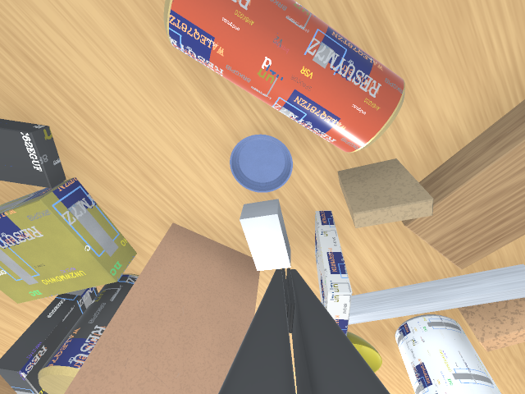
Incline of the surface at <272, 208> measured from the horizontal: 90°
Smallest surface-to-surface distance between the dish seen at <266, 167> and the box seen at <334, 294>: 0.043 m
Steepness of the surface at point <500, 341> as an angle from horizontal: 1°
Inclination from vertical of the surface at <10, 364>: 1°
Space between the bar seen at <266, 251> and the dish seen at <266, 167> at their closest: 0.013 m
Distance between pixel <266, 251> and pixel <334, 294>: 0.088 m
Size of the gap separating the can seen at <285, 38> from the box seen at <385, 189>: 0.028 m
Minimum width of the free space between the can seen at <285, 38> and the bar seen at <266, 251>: 0.073 m
